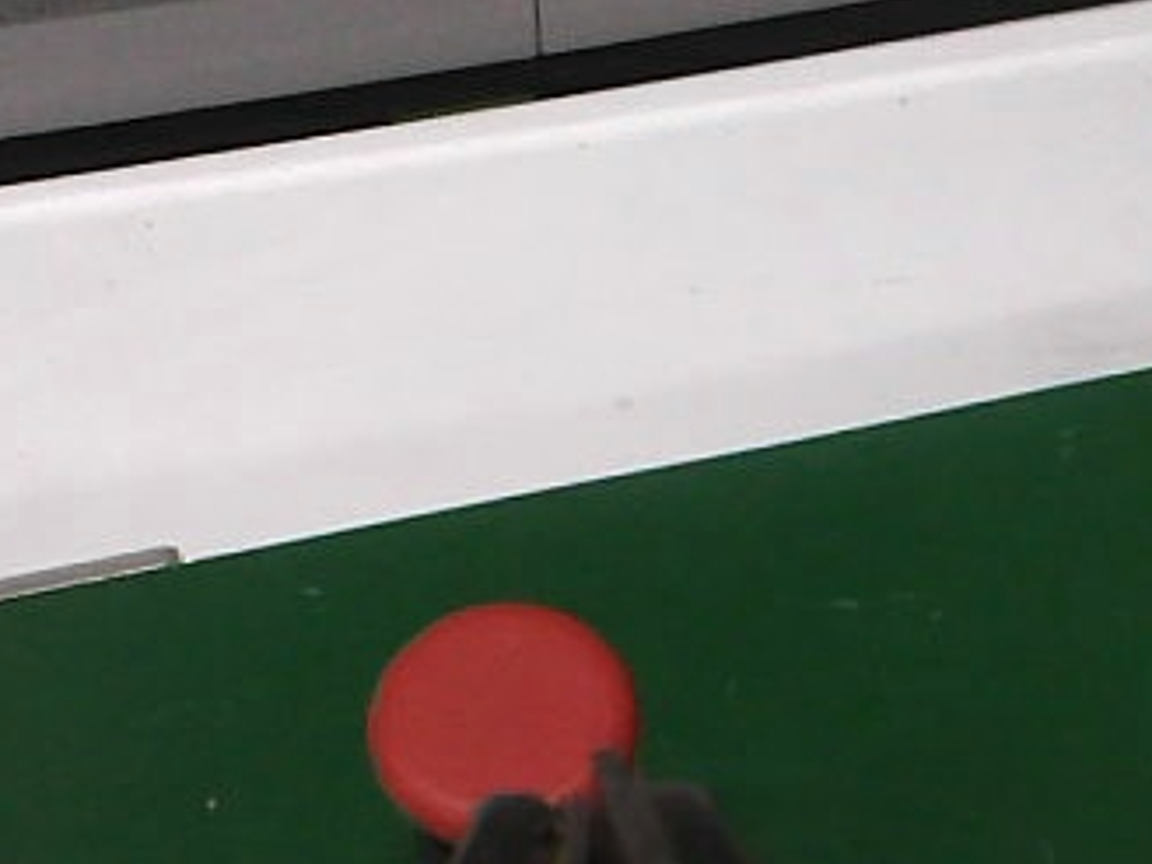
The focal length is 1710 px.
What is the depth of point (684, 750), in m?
0.316
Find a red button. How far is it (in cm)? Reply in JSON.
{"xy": [502, 701], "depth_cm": 28.3}
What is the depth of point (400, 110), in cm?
50.9
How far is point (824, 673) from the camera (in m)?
0.323
